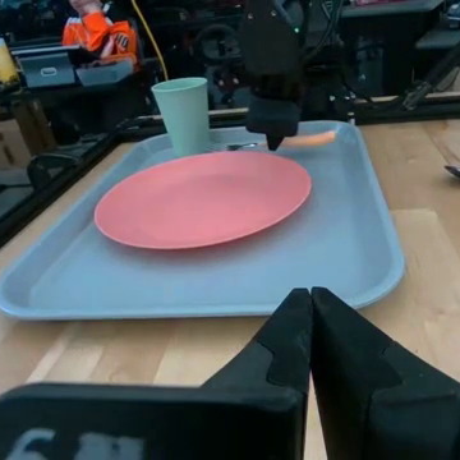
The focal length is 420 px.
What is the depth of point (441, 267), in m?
0.35
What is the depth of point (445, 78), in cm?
77.6
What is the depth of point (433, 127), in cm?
67.0
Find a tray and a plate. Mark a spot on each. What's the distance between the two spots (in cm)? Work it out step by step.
Tray: at (79, 279), depth ≈ 38.8 cm
Plate: at (198, 202), depth ≈ 49.6 cm
Difference across the image ≈ 12.3 cm
Depth difference = 49.6 − 38.8 = 10.8 cm
Straight-line distance = √(difference across the image² + depth difference²) = √(12.3² + 10.8²) = 16.4 cm
